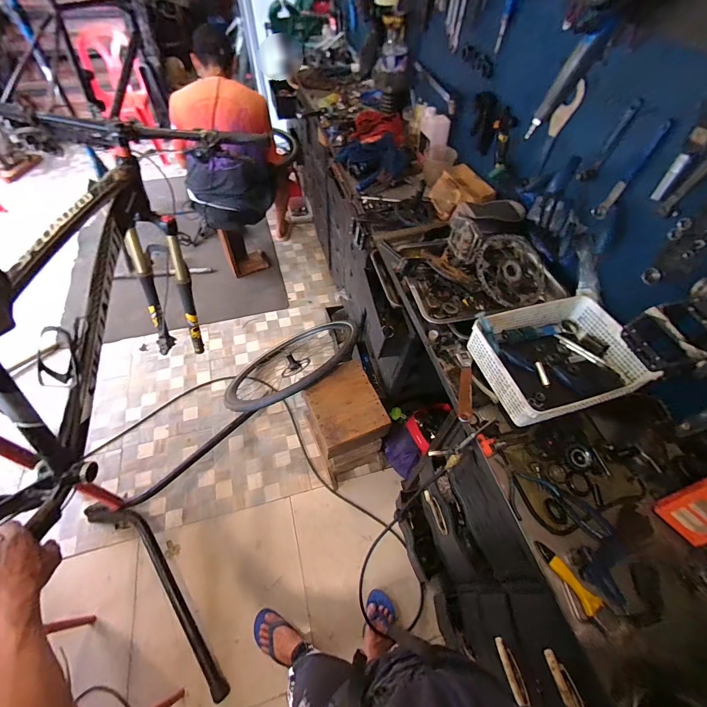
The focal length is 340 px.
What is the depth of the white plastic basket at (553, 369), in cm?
77.1
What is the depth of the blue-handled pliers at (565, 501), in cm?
65.3
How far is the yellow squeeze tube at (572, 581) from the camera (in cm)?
57.7
